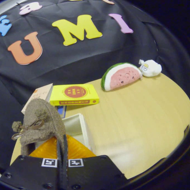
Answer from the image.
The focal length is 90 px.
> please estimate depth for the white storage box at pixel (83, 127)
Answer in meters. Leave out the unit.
0.211
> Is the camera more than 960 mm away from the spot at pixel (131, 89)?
no
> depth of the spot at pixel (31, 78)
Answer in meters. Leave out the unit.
0.655
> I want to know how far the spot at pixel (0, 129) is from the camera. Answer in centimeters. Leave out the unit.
40.6
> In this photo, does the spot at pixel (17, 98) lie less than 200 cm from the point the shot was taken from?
yes
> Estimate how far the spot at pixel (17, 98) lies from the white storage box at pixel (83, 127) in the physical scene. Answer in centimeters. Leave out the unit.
90.4
